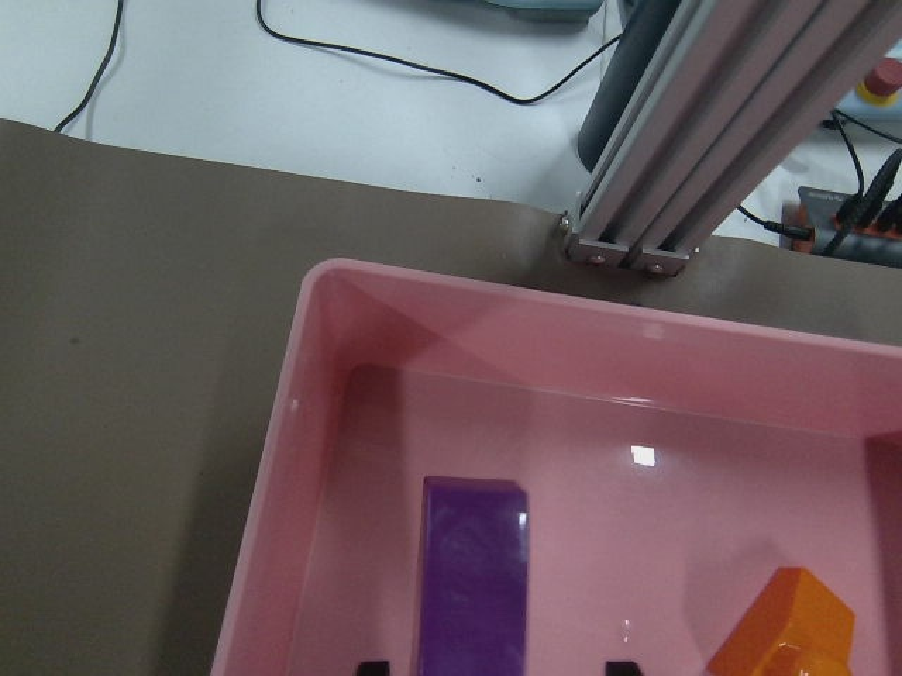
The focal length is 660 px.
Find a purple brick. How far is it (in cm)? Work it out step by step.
Location: (472, 578)
Edge pixels: (422, 575), (527, 579)
Size in pixels = √((527 - 422)² + (579 - 575)²) = 105 px
Real size ≈ 4.6 cm
Depth = focal length × real size / size in pixels = 660 × 4.6 / 105 = 28.9 cm
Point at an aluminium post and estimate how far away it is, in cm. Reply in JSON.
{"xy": [706, 141], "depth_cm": 26.3}
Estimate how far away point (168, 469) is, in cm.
31.9
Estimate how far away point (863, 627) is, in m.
0.319
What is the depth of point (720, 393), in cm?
31.8
